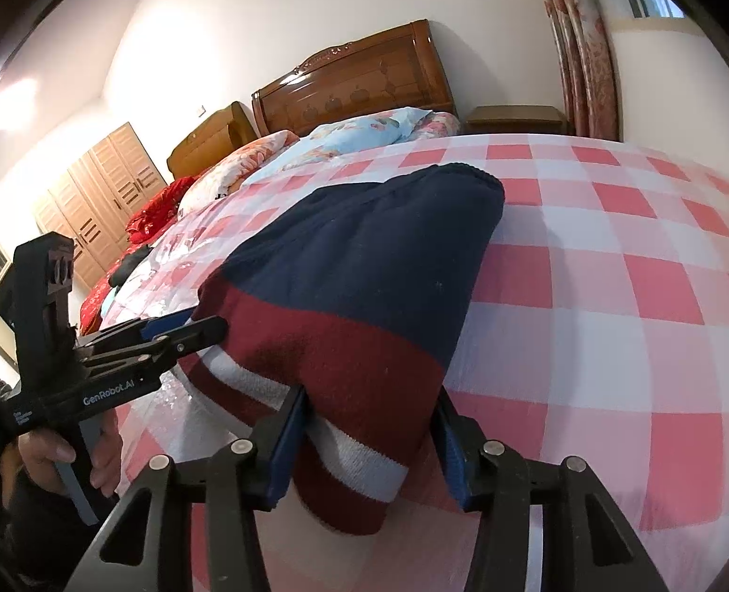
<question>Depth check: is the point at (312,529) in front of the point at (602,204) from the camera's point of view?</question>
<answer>Yes</answer>
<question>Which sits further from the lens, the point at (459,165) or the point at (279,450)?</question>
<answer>I think the point at (459,165).</answer>
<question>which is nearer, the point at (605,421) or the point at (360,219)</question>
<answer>the point at (605,421)</answer>
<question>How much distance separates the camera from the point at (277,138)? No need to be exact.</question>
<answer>Approximately 126 cm.</answer>
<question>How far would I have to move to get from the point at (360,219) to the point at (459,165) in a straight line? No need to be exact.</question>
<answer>Roughly 9 cm in a straight line.</answer>
